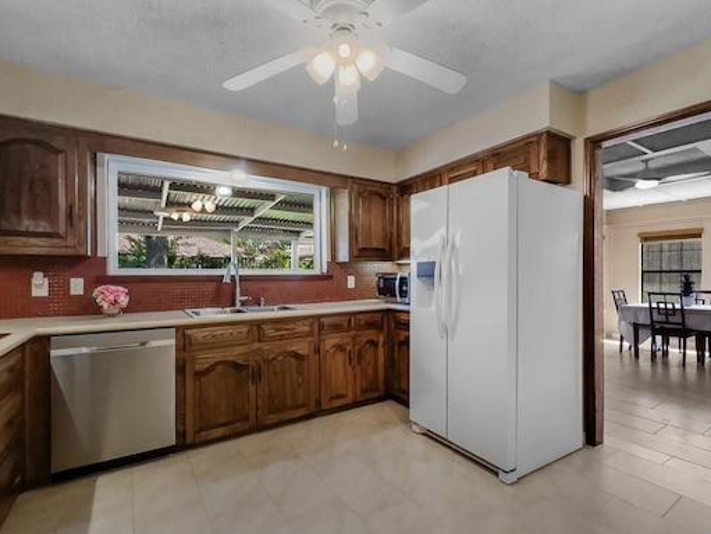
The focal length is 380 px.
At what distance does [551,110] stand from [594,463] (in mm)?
2290

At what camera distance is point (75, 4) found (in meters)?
1.95

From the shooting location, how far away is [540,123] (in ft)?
8.51

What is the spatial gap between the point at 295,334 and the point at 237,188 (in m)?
1.43

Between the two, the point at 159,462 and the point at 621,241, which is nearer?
the point at 159,462

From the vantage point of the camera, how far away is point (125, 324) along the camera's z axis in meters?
2.36

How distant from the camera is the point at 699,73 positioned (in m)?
2.13

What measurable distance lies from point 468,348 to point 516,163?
142 centimetres

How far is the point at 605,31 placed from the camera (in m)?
2.04

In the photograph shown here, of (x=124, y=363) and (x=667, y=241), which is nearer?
(x=124, y=363)

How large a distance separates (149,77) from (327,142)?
4.87 ft

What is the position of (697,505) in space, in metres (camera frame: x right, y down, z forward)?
(1.75, 1.22, 1.84)

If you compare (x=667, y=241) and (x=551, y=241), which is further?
(x=667, y=241)

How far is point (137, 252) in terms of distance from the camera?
3.03m

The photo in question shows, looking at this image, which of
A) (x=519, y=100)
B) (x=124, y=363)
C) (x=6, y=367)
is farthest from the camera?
(x=519, y=100)

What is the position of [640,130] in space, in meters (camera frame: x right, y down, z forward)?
(1.81, -0.86, 2.41)

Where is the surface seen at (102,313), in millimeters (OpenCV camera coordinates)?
(-1799, 341, 2801)

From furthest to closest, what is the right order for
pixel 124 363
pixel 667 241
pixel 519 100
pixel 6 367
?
pixel 667 241
pixel 519 100
pixel 124 363
pixel 6 367

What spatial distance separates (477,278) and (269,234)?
207cm

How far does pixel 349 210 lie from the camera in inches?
148

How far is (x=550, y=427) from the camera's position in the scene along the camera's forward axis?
2.30 meters

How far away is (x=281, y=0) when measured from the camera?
4.71 ft

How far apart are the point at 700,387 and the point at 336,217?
4.14 metres
